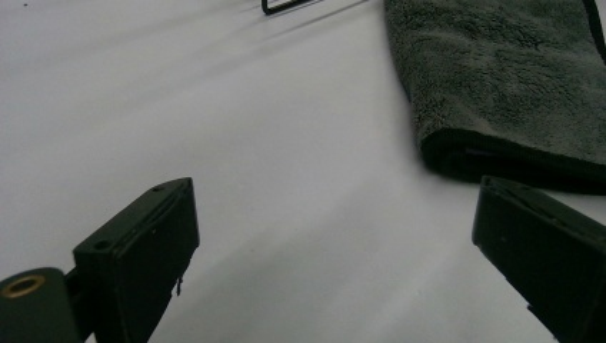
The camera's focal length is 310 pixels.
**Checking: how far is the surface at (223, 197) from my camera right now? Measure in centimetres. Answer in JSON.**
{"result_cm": 14.5}

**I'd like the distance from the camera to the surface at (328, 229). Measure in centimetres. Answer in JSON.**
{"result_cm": 14.1}

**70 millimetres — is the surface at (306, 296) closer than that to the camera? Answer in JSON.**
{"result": false}

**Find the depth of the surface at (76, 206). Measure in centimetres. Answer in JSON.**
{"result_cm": 13.6}

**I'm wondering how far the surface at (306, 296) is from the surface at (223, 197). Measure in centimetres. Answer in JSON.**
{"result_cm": 5.8}

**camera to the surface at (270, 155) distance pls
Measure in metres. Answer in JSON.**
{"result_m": 0.162}

